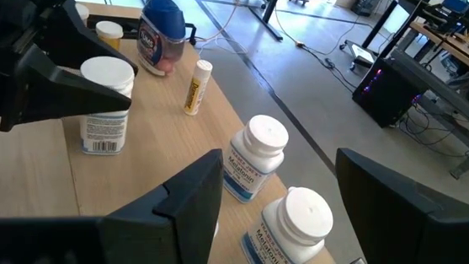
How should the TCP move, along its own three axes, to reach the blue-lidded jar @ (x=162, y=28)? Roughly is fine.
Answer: Left: 13 centimeters, up: 4 centimeters, forward: 24 centimeters
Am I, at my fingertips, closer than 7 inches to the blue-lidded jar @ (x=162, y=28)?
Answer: Nope
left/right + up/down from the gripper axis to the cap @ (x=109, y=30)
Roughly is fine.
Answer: Left: 18 centimeters, up: 3 centimeters
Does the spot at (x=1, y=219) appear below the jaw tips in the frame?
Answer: Yep
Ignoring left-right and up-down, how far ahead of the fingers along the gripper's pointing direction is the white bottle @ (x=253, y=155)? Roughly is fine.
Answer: Roughly 12 centimeters
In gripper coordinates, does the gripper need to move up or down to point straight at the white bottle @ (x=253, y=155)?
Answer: Down
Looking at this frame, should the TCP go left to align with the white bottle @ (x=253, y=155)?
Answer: Yep
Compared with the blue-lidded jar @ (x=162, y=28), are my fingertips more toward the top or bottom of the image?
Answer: Bottom
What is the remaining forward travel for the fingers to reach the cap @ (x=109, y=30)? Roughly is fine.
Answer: Roughly 22 centimeters
